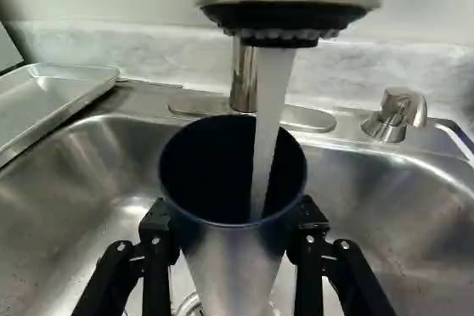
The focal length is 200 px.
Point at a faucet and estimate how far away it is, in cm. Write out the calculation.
Location: (403, 107)
Endpoints: (381, 141), (416, 91)
Apparent span = sqrt((416 - 381)^2 + (141 - 91)^2) = 61 px
Actual span ≈ 7.1 cm
Depth = focal length * actual span / apparent span = 200 * 7.1 / 61 = 23.3 cm
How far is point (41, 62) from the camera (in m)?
0.437
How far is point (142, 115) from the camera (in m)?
0.319
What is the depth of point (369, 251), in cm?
33.2
